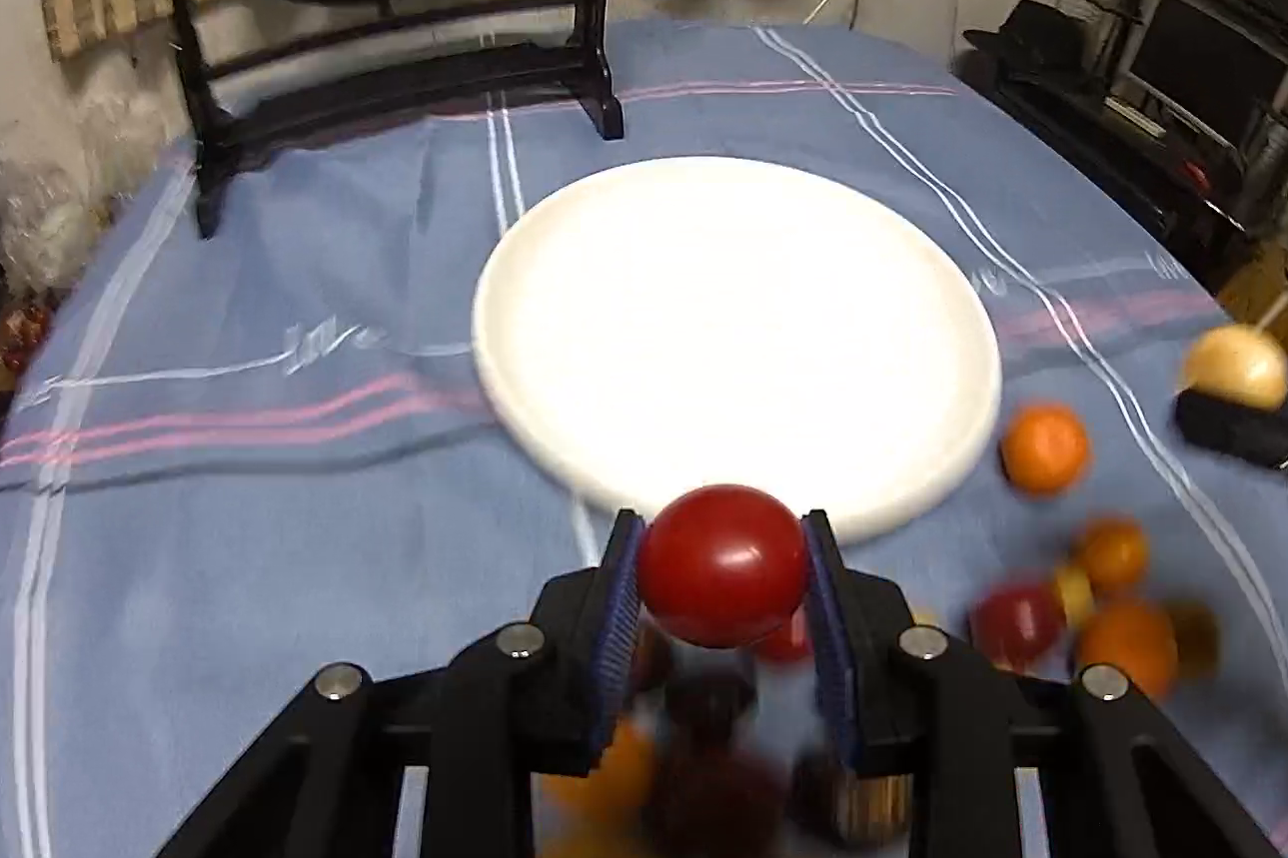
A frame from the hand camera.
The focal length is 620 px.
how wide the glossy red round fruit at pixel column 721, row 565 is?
0.030 m.
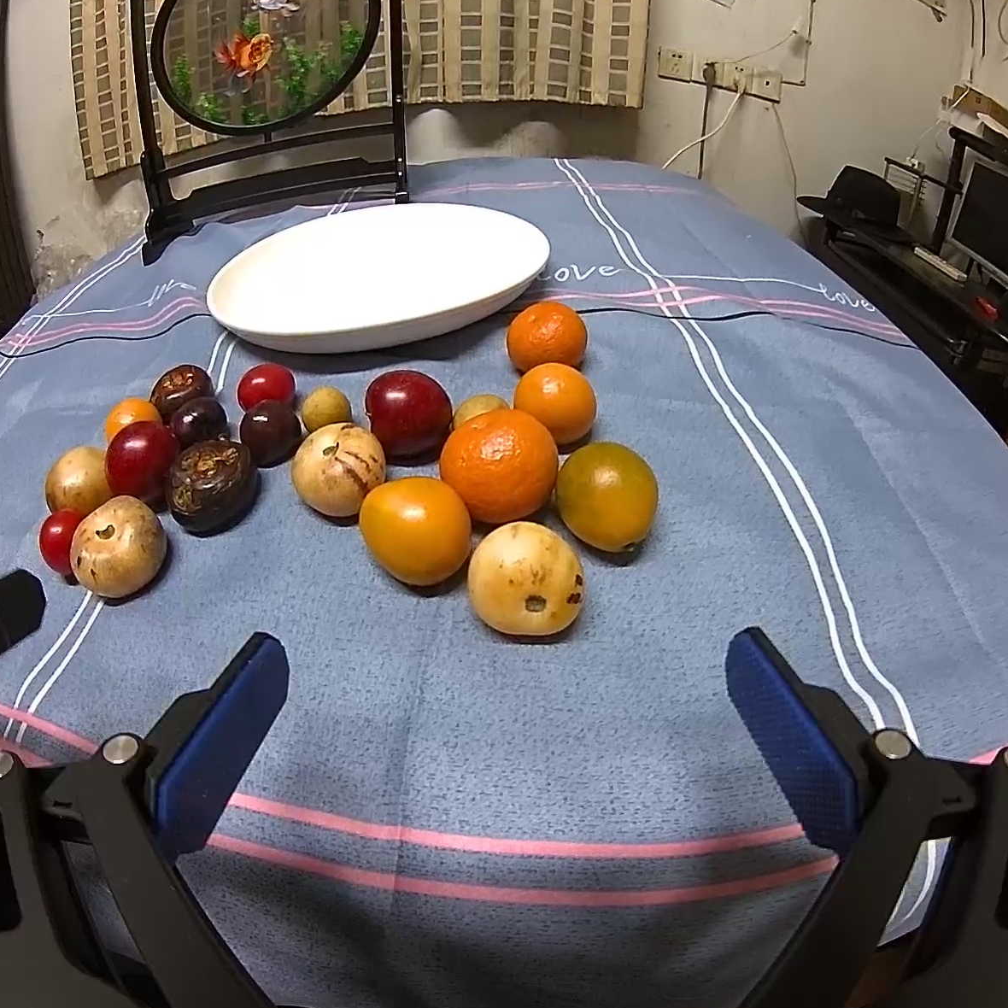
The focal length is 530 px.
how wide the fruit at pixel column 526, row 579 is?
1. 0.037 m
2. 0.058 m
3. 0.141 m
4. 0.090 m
1
